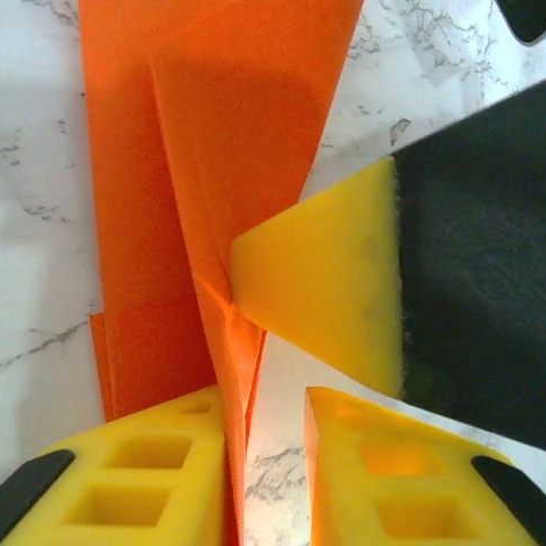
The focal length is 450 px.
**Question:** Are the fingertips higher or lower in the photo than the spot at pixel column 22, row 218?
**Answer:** lower

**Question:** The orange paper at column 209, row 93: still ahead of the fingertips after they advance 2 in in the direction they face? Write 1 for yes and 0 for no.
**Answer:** 0

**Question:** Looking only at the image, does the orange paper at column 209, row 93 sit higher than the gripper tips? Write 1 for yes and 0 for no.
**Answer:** 1

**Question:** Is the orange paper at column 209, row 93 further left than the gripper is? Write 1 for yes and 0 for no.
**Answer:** 1

